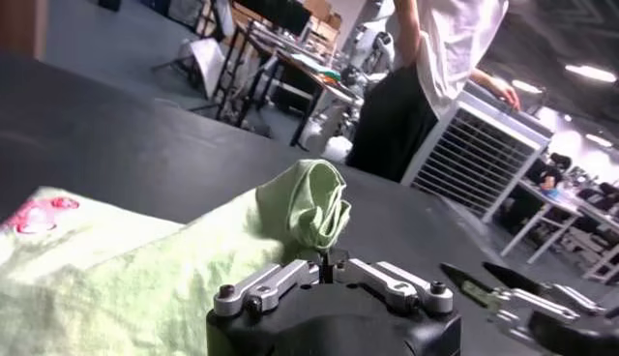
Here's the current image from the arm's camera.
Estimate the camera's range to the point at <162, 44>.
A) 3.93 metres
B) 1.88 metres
A
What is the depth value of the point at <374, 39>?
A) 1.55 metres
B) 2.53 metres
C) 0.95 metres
B
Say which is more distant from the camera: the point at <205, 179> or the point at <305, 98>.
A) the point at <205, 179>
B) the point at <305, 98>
B
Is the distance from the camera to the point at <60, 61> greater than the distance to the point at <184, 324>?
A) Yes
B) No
A
